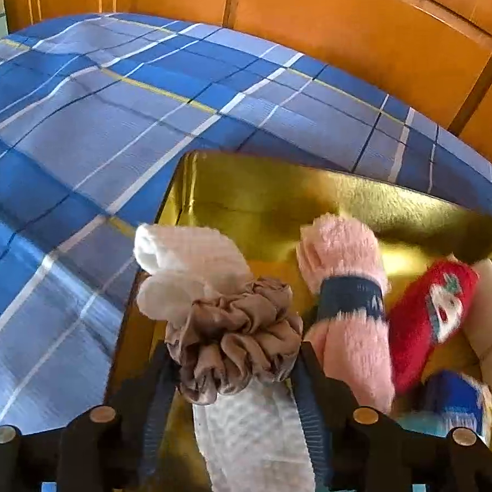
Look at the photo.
Set the gripper width for the tied beige cloth roll at 241,337: how wide is it, in m? Round it. -> 0.03
